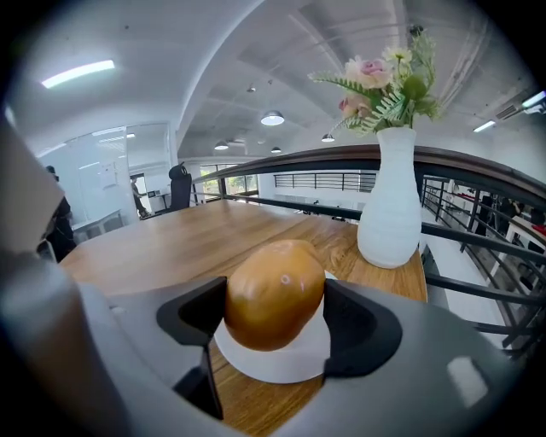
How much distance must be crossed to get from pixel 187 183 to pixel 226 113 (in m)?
4.103

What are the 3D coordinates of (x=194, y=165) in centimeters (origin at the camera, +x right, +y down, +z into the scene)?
(-337.3, -220.3, 468.5)

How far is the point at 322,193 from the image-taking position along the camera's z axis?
587.0cm

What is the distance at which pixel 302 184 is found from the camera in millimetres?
6529

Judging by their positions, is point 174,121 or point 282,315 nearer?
point 282,315

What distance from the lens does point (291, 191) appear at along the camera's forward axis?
271.70 inches

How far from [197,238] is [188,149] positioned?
590.1 centimetres

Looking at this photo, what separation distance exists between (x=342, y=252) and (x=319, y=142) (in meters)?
6.180

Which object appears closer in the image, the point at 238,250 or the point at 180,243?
the point at 238,250

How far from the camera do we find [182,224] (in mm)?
461

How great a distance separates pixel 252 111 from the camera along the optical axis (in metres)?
3.772

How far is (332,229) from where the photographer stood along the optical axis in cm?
32.6

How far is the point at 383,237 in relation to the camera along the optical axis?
160 mm

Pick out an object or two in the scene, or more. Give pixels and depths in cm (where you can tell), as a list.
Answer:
- white plate (281, 364)
- white vase (388, 210): 15.5 cm
- food (275, 294): 6.4 cm
- dark railing (478, 162)

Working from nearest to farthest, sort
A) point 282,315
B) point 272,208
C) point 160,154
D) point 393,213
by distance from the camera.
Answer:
point 282,315 → point 393,213 → point 272,208 → point 160,154

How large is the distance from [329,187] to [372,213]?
6.090 m

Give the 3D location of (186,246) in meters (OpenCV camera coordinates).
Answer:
(-0.227, 0.075, 0.290)

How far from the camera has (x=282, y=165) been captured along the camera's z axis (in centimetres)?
57.4
